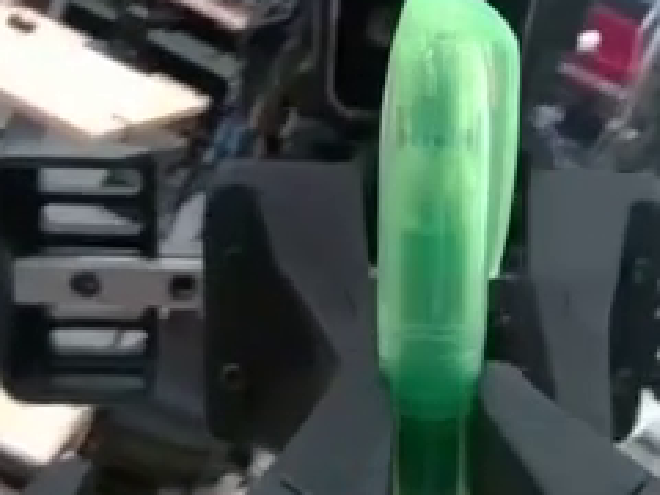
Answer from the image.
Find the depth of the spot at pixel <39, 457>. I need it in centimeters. about 69.9 centimeters
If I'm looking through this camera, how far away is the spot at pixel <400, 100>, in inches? about 3.6 inches
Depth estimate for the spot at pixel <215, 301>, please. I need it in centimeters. about 17.3 centimeters
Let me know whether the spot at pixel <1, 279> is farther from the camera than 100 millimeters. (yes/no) yes
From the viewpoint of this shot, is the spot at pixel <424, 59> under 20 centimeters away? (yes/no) yes
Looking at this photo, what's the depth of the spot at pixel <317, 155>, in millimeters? about 208 millimeters
